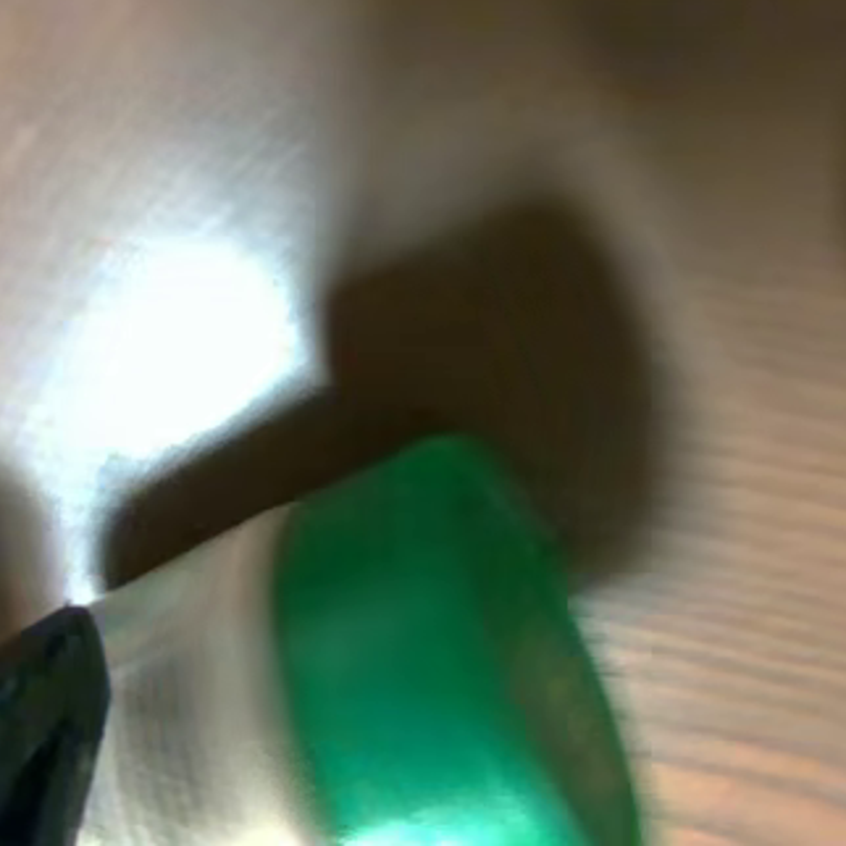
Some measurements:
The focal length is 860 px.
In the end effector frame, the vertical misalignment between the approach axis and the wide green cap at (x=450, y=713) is 0.6 cm down.
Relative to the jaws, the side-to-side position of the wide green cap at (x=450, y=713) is 0.3 cm to the left.
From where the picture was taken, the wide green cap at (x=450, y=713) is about 9.9 cm away.
